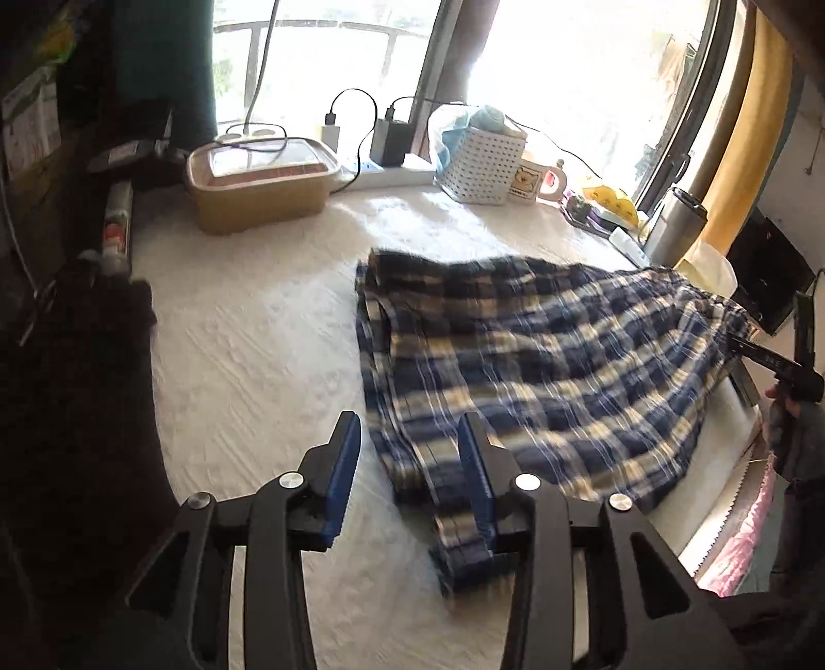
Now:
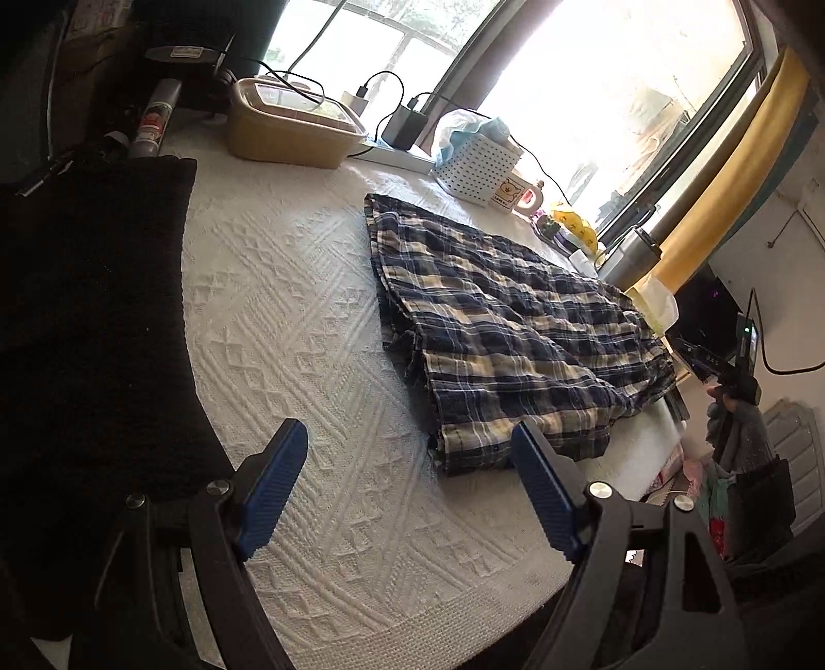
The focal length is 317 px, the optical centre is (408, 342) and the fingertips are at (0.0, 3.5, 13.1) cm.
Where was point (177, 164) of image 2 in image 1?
[130, 294]
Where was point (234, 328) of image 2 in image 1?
[213, 446]
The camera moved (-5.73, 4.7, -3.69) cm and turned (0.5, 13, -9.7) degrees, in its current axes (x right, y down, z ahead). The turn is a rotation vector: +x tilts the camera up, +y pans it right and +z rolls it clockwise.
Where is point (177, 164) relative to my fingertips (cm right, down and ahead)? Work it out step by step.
Same point in image 1: (130, 294)
Lens distortion: too large to triangulate
Depth ≈ 14.6 cm
Right of the camera ≈ -15.7 cm
Down from the camera ≈ -12.1 cm
From the fingertips = (right, down, depth) − fingertips = (-15.7, -12.1, 14.6) − (0.0, 3.5, 13.1) = (-15.7, -15.6, 1.5) cm
Between the fingers? no
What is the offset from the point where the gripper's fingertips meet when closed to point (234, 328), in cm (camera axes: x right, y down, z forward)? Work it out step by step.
Same point in image 1: (213, 446)
Lens distortion: too large to triangulate
Depth ≈ 15.8 cm
Right of the camera ≈ -9.7 cm
Down from the camera ≈ -0.8 cm
From the fingertips = (right, down, depth) − fingertips = (-9.7, -0.8, 15.8) − (0.0, 3.5, 13.1) = (-9.7, -4.3, 2.7) cm
Between the fingers? no
